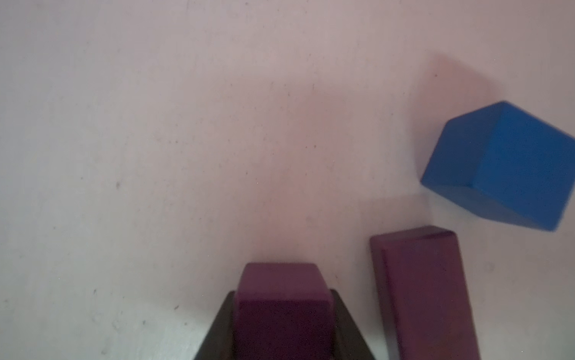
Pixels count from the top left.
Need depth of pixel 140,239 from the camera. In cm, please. About 10.9 cm.
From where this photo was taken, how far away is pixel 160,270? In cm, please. Around 11.0 cm.
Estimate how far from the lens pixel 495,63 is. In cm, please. It's about 11.3 cm away.
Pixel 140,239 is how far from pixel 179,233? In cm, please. Straight line: 1.6 cm.
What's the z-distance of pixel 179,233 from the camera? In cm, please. Roughly 11.0 cm from the viewpoint.
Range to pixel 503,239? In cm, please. Its depth is about 11.5 cm.
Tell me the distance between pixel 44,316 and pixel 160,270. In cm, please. Around 5.0 cm.
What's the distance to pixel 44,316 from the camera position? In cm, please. Estimated at 10.7 cm.
